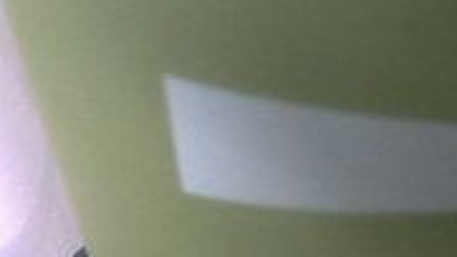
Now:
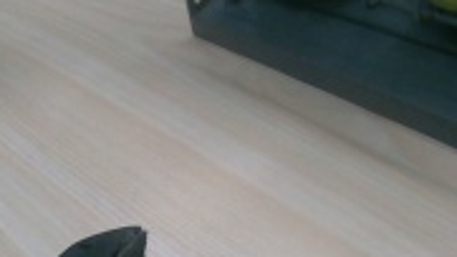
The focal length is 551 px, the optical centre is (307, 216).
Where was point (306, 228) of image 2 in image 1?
out of view
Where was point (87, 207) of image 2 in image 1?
out of view
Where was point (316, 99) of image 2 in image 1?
out of view
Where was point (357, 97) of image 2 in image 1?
out of view
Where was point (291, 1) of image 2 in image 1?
out of view
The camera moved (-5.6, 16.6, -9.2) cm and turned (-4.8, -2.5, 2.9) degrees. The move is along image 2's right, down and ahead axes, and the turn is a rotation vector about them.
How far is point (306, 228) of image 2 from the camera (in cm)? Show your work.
In image 1: out of view, so can't triangulate
Estimated depth: about 20.5 cm
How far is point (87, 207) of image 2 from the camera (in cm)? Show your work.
In image 1: out of view, so can't triangulate
Estimated depth: about 22.3 cm
